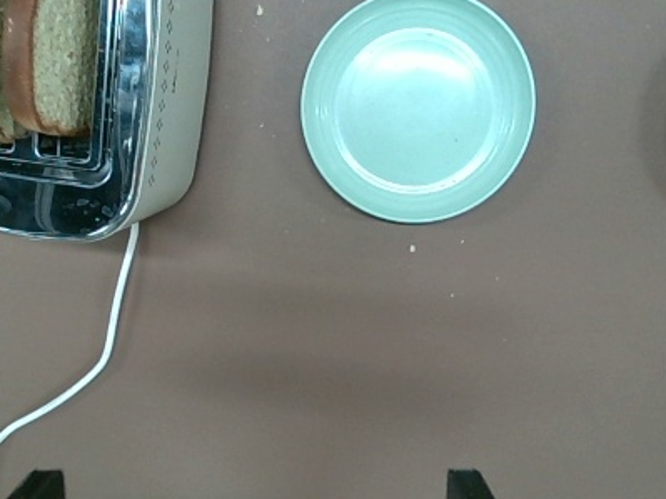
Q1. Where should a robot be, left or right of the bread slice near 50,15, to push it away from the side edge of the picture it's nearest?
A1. Left

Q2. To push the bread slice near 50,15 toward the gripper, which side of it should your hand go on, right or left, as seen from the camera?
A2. Left

